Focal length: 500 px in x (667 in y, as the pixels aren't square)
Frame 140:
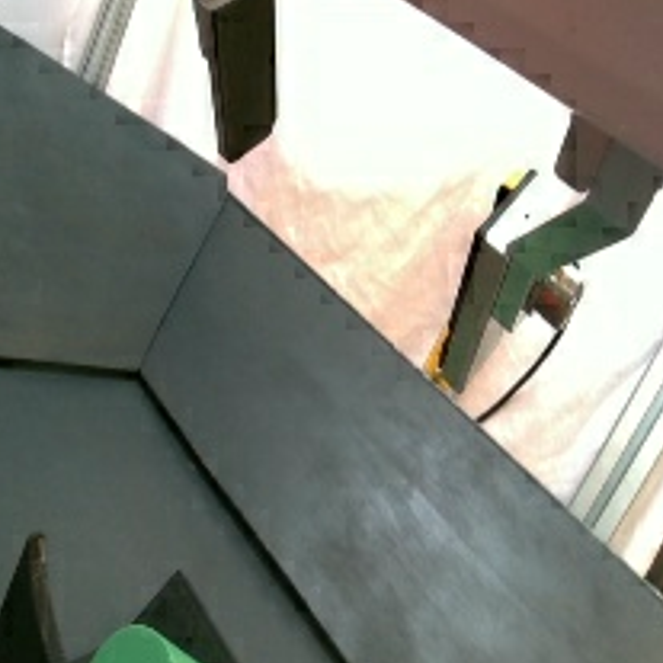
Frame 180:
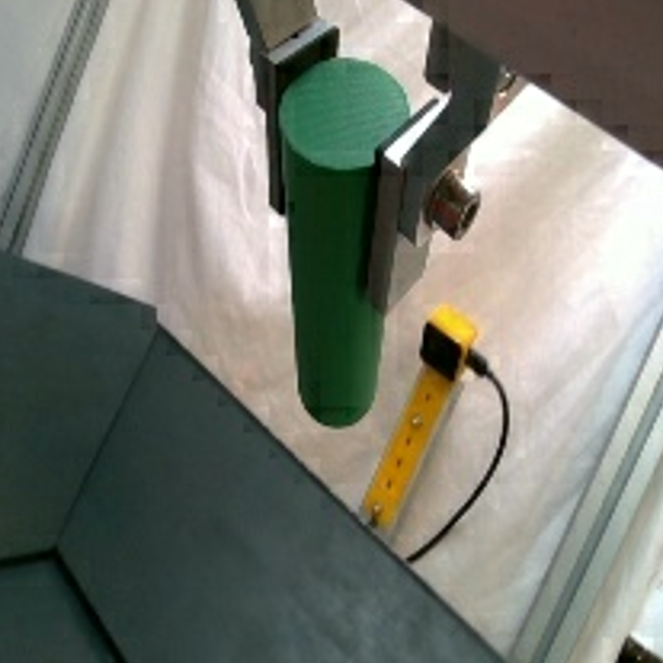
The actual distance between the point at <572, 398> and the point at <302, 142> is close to 18.4 in.
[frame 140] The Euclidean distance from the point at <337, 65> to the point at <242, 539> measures 18.8 in.
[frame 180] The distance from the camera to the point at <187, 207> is 28.0 in.
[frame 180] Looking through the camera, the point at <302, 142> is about 4.7 in away.
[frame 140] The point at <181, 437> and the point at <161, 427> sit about 0.7 in from each other.
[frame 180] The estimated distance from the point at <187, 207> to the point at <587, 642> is 24.1 in.
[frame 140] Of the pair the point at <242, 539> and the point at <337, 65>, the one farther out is the point at <337, 65>.
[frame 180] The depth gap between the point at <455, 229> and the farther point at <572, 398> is 15.5 in.
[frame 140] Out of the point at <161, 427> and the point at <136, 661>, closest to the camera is the point at <136, 661>.
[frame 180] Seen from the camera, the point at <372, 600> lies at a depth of 17.0 in.
